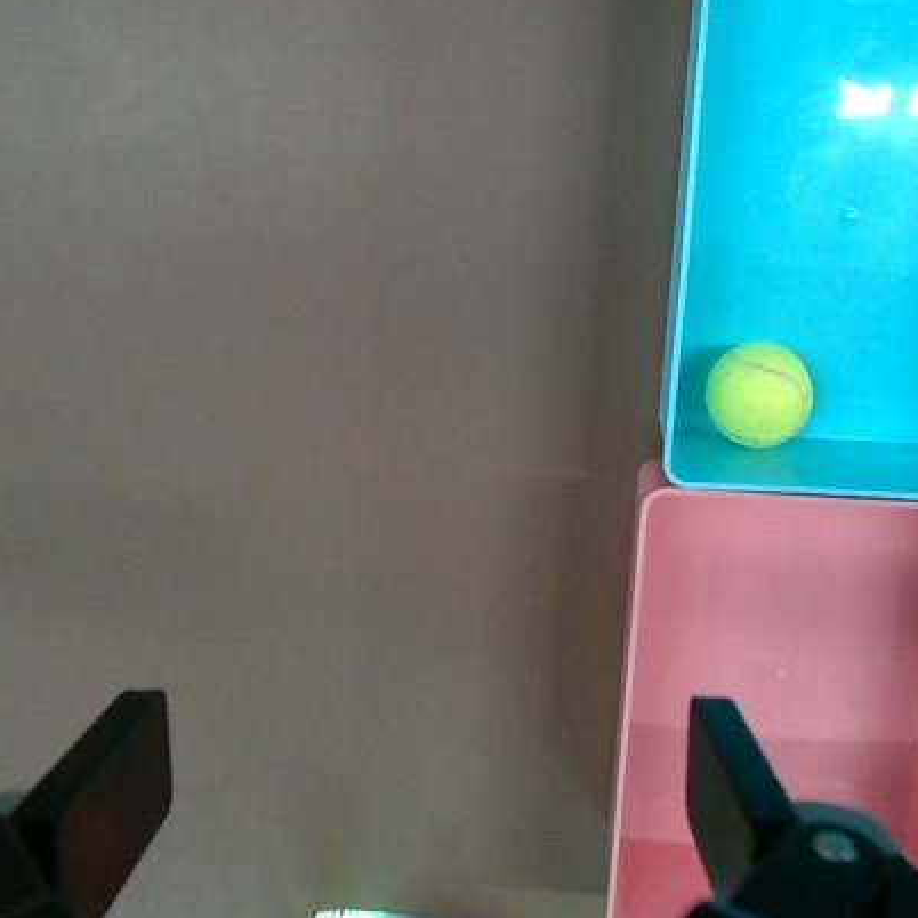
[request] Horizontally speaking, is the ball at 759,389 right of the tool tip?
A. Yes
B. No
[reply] A.
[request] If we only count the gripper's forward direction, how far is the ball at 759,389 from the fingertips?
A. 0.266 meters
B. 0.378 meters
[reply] B.
